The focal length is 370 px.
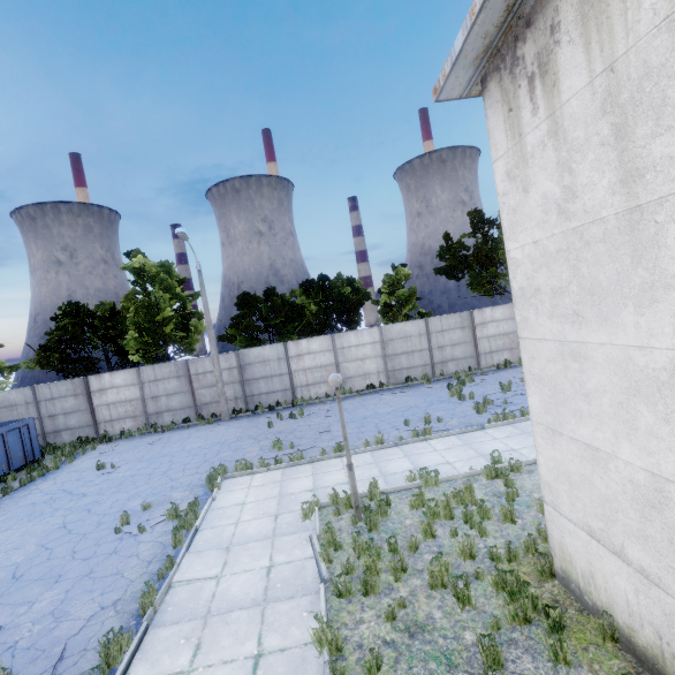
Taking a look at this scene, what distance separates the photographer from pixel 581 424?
4855mm

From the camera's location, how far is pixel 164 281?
22624mm

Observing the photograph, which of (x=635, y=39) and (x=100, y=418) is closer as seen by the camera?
(x=635, y=39)

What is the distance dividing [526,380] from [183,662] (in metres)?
6.78

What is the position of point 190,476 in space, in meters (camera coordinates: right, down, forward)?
(-5.27, 4.96, 13.12)

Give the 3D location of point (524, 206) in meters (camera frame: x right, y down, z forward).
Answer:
(2.60, -1.82, 5.18)

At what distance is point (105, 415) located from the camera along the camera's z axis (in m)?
21.3

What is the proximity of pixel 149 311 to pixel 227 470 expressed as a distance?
42.2 feet

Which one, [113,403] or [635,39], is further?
[113,403]

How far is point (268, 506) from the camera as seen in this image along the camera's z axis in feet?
32.9

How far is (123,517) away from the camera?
33.1ft

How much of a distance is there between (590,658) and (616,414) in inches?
126

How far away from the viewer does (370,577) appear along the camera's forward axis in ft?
20.7

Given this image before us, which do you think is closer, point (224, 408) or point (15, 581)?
point (15, 581)

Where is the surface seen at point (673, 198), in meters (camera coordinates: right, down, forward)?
(2.88, -1.19, 3.22)

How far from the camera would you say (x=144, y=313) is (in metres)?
20.9

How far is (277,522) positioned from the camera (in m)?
9.12

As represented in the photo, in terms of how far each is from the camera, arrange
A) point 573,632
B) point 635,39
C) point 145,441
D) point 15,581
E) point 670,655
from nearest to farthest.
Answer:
point 635,39
point 670,655
point 573,632
point 15,581
point 145,441

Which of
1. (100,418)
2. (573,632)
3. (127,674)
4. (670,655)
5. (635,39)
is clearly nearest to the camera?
(635,39)

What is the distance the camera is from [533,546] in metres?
6.55

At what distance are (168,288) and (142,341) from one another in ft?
12.8

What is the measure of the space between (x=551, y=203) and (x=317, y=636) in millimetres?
6637

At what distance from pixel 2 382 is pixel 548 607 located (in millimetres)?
30696
